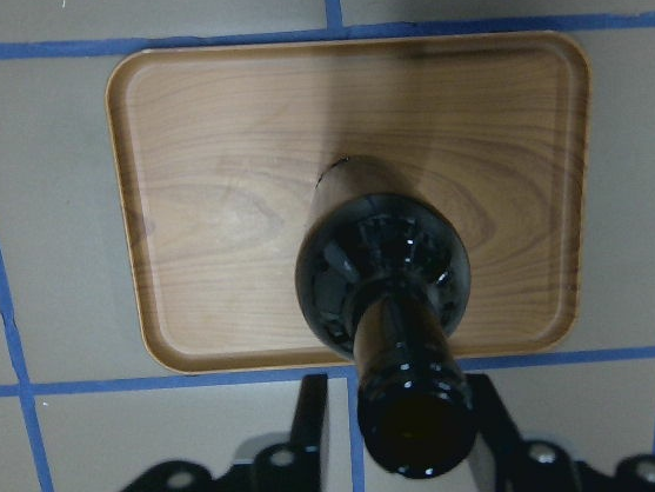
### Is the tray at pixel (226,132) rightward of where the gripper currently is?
No

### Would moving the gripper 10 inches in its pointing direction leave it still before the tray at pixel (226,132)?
No

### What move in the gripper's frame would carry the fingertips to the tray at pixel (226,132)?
Left by 3.7 inches, up by 3.5 inches, forward by 8.1 inches

